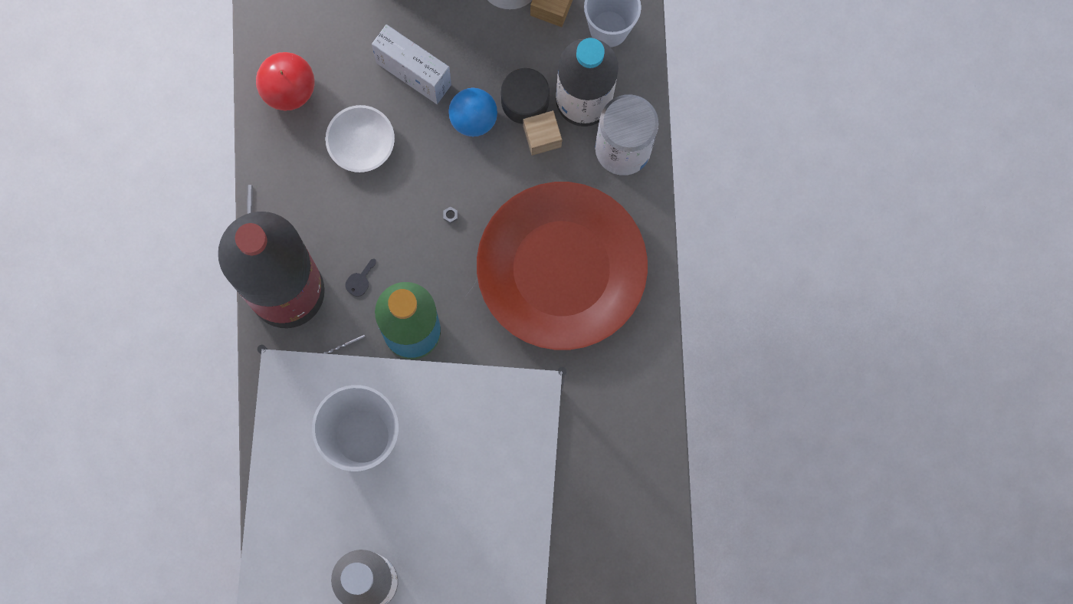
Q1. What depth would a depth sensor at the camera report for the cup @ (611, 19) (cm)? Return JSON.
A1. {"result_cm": 225}

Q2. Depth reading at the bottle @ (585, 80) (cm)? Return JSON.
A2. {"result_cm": 208}

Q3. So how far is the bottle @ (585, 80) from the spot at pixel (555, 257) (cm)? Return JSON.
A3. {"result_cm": 23}

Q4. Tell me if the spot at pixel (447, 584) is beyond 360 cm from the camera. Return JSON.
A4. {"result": false}

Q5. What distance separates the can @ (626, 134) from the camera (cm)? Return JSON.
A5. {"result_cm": 211}

